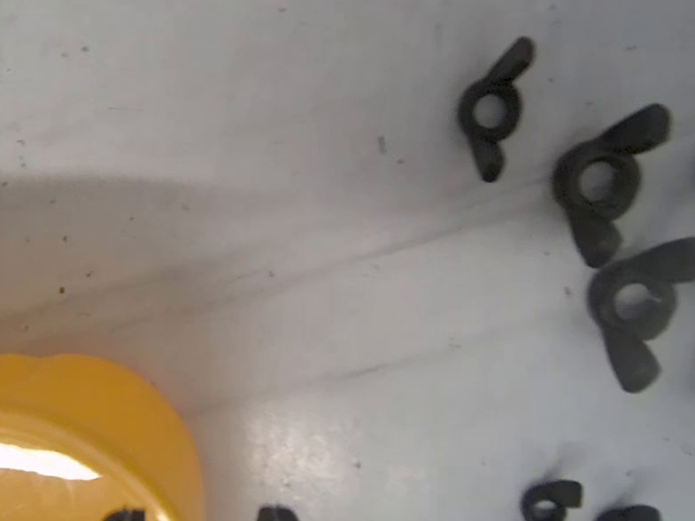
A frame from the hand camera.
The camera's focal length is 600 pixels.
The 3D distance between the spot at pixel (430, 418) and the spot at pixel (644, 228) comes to 7.8 cm.
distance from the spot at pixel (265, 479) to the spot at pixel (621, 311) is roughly 11.3 cm
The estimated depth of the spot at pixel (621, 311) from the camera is 19.3 cm.
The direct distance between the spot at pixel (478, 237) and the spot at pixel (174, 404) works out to 10.3 cm.
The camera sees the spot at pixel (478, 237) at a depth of 18.5 cm.
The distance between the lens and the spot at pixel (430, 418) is 19.4 cm.
